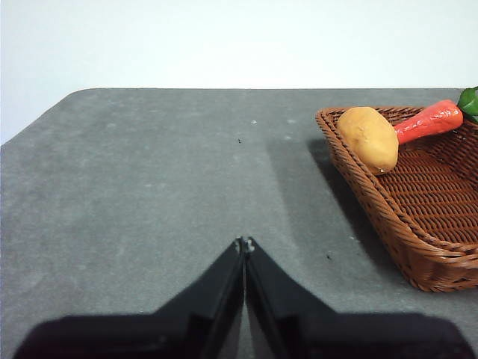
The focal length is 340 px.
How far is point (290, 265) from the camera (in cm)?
29.2
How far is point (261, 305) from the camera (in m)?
0.09
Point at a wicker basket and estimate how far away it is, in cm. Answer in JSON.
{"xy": [420, 206], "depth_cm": 35.2}
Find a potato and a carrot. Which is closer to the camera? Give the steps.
Potato: pixel (367, 132), depth ≈ 37.3 cm
Carrot: pixel (441, 117), depth ≈ 41.8 cm
Comparison: 37.3 < 41.8
Answer: potato
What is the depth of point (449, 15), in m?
0.69
